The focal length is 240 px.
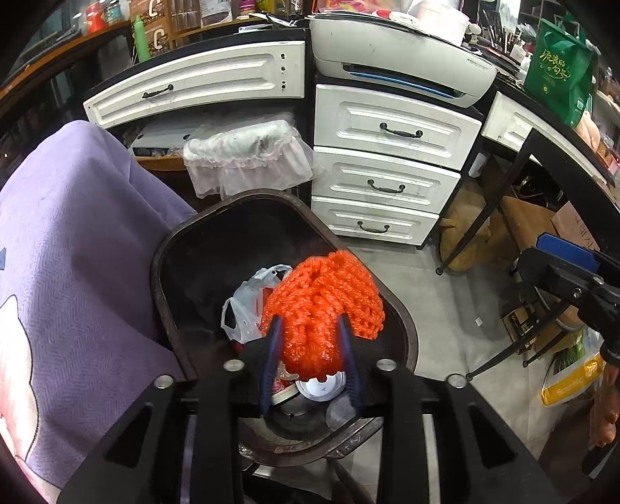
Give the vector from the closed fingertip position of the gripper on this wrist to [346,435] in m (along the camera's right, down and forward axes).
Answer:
(0.029, 0.106, 0.021)

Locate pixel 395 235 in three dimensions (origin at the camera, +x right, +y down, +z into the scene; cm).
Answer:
(30.0, -8.8, 80.7)

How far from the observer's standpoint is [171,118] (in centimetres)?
65.3

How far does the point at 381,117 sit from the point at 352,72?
0.133 metres

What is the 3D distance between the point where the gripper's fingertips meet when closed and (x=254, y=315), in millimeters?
265

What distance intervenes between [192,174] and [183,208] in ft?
1.046

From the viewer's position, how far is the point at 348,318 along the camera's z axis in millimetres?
112

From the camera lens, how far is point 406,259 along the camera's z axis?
886 millimetres

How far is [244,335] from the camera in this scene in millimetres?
346

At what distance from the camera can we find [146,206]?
0.198 meters

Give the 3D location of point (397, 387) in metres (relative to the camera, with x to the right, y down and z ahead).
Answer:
(0.027, 0.040, 0.064)

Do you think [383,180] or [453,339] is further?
[453,339]

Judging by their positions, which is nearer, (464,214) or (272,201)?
(272,201)

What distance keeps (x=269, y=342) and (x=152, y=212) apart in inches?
8.42

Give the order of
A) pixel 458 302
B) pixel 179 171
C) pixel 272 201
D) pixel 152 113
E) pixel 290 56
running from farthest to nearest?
pixel 458 302
pixel 179 171
pixel 152 113
pixel 290 56
pixel 272 201

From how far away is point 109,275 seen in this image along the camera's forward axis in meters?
0.111

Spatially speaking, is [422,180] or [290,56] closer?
[290,56]

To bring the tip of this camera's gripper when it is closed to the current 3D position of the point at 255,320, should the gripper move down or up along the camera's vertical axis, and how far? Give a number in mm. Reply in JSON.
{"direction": "down", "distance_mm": 60}

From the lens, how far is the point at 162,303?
8.29 inches

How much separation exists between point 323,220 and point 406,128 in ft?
1.331

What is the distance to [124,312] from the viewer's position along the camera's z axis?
12.3cm

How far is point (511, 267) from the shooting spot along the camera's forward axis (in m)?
0.875

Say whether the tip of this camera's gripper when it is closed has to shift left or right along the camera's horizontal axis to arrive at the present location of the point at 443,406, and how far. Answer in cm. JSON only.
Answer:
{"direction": "right", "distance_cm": 4.4}

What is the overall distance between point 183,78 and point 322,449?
720mm

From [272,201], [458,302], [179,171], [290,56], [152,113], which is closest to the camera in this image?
[272,201]

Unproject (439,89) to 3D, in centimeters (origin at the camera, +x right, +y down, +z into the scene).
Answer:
(28.2, -37.5, 36.4)

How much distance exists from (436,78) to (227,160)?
548mm
